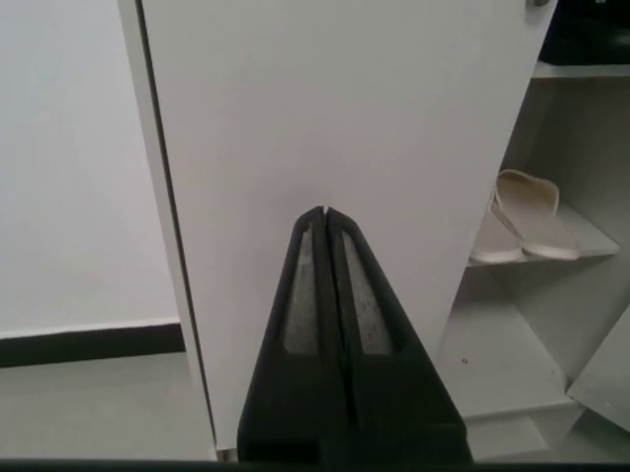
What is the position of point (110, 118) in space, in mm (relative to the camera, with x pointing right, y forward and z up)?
(-243, 500, 140)

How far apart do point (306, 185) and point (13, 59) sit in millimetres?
389

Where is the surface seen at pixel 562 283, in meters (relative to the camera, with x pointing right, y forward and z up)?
(0.330, 0.594, -0.064)

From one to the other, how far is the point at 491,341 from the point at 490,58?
0.485 meters

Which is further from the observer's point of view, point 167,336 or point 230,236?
point 167,336

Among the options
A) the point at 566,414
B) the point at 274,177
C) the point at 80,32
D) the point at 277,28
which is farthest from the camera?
the point at 566,414

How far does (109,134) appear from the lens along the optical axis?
0.510 m

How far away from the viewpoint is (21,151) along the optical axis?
0.502 meters

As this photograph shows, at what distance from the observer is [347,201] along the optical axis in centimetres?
30.1

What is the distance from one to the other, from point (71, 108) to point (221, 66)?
1.148 ft

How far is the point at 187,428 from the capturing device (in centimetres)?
64.6

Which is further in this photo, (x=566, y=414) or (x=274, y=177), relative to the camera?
(x=566, y=414)

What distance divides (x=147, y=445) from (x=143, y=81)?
583 millimetres

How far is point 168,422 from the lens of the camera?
2.127 ft

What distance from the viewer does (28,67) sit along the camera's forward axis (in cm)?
45.2

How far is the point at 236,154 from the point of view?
260 millimetres

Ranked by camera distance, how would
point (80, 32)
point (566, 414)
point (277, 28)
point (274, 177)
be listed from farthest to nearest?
1. point (566, 414)
2. point (80, 32)
3. point (274, 177)
4. point (277, 28)

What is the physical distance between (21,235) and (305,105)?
51.0 centimetres

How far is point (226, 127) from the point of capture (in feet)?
0.818

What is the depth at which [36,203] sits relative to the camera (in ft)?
1.784

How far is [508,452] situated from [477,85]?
585 mm

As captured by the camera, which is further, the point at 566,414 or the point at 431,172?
the point at 566,414

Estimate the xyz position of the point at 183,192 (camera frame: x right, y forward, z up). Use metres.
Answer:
(-0.083, 0.266, 0.028)
